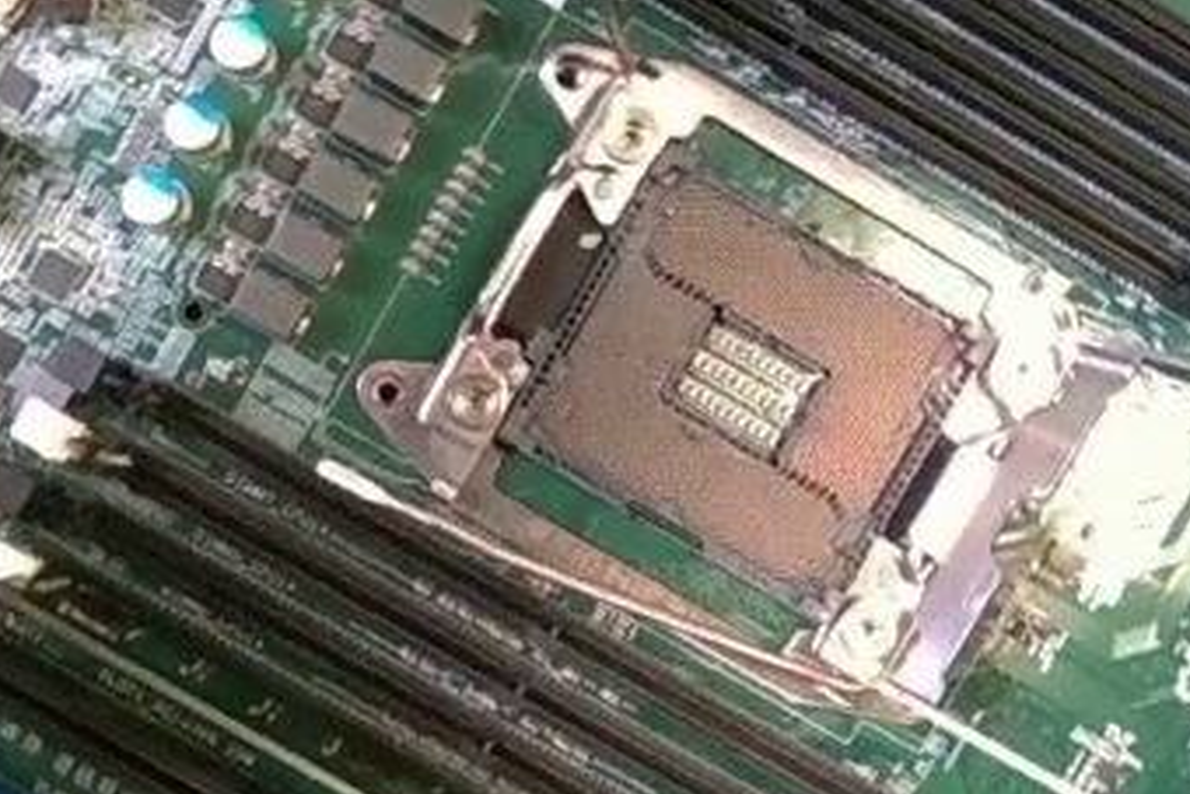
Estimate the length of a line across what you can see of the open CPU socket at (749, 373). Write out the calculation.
Real size: about 8.3 cm
Edge pixels: (505, 255), (1000, 494)
Apparent size = sqrt((1000 - 505)^2 + (494 - 255)^2) = 550 px
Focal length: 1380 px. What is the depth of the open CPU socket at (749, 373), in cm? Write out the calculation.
Depth = focal length * real size / apparent size = 1380 * 8.3 / 550 = 20.8 cm
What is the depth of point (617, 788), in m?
0.22
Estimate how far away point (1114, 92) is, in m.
0.21
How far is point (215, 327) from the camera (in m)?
0.21
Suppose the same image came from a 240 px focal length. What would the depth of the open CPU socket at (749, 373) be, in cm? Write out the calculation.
Depth = focal length * real size / apparent size = 240 * 8.3 / 550 = 3.6 cm
